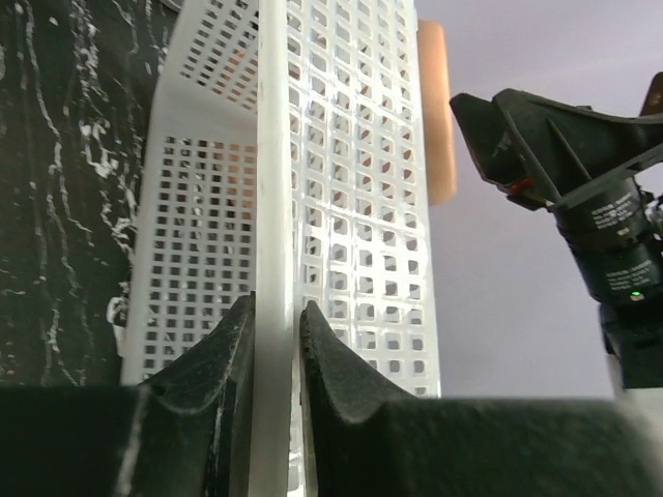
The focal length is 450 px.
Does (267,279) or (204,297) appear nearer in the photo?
(267,279)

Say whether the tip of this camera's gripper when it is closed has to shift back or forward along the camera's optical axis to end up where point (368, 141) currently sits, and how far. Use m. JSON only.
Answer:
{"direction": "forward", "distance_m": 0.045}

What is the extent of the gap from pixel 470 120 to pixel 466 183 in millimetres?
426

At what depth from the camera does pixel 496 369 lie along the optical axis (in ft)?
2.64

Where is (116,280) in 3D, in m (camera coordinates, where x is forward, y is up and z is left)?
(0.329, -0.024, 0.166)

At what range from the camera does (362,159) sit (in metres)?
0.19

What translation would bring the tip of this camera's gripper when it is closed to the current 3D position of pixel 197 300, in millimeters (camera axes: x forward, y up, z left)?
(193, -21, 86)

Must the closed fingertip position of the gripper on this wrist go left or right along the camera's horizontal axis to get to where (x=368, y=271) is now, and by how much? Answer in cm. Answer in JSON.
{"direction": "right", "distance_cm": 3.3}

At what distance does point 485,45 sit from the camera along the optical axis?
797mm

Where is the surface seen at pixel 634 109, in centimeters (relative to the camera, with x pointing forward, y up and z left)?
(74.4, 21.6, -46.6)

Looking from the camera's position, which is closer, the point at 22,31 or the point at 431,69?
the point at 22,31

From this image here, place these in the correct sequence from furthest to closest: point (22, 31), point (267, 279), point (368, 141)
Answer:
1. point (22, 31)
2. point (368, 141)
3. point (267, 279)

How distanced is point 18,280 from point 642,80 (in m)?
0.87

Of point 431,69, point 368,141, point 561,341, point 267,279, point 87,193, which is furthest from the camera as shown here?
point 561,341

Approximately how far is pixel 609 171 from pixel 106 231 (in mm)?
348

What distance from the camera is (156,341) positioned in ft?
1.08

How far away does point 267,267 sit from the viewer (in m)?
0.12

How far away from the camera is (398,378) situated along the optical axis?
0.619 ft

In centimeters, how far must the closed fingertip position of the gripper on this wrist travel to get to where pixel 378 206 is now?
7.0

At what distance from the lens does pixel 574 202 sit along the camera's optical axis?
0.31 metres

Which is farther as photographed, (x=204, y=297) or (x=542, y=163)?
(x=204, y=297)

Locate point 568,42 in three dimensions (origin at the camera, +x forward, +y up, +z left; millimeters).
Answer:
(765, 332, -379)

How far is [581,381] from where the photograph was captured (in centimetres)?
77.1

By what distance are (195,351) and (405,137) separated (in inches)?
6.12

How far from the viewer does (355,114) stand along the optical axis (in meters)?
0.19

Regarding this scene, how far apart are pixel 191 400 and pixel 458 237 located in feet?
2.58

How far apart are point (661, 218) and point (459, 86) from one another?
0.51 m
